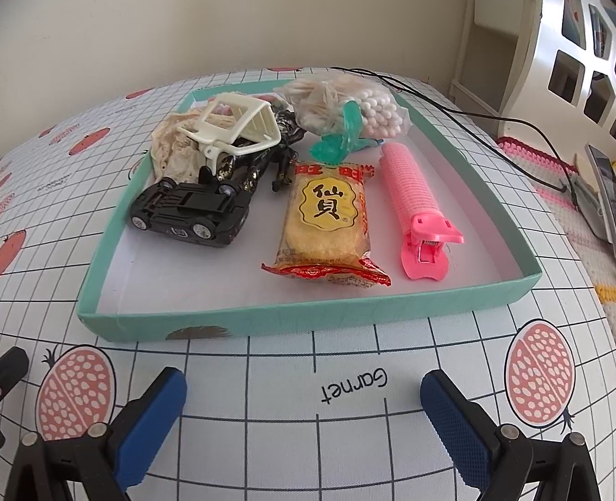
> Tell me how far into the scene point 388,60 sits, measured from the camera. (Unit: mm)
476 millimeters
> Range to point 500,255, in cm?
14.4 centimeters
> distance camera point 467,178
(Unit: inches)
6.9 inches
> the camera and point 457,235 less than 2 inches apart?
no
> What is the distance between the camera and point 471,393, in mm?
102 millimeters
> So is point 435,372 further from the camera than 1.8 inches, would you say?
yes
